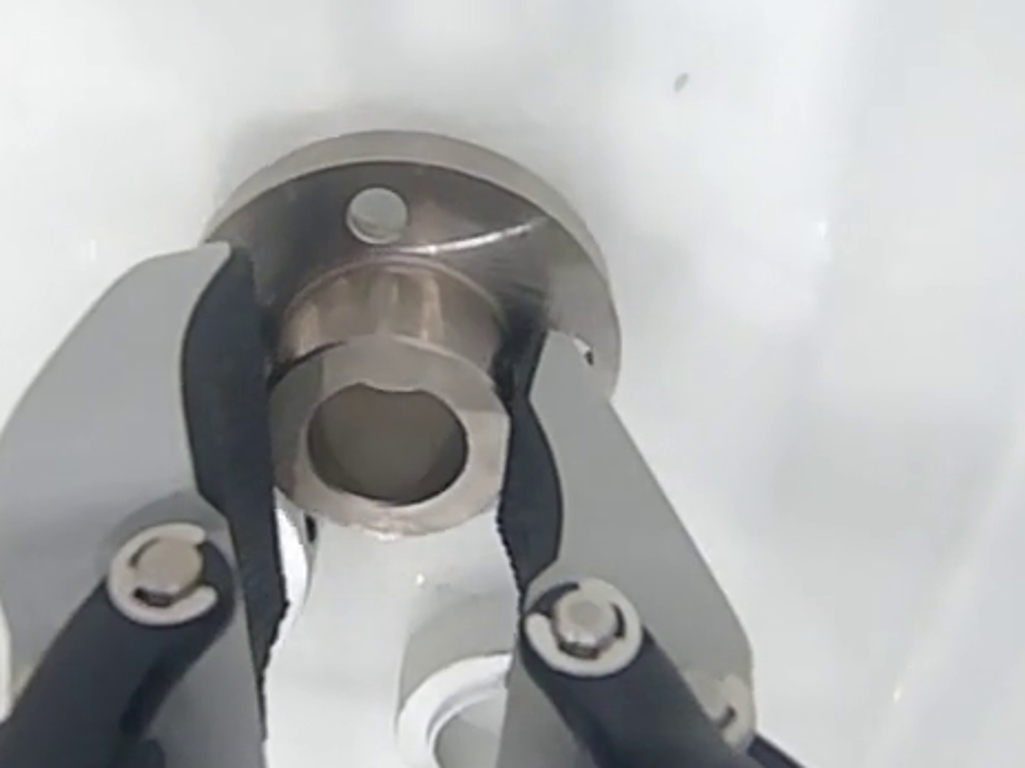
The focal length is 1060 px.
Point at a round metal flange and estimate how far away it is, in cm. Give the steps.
Position in the image: (404, 255)
Edge pixels: (372, 133), (480, 512)
Size in pixels = sqrt((480 - 372)^2 + (512 - 133)^2) = 394 px
Physical size: about 4.9 cm
Distance = focal length * physical size / size in pixels = 1060 * 4.9 / 394 = 13.2 cm
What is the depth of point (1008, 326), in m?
0.140
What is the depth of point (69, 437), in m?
0.103
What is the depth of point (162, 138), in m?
0.137
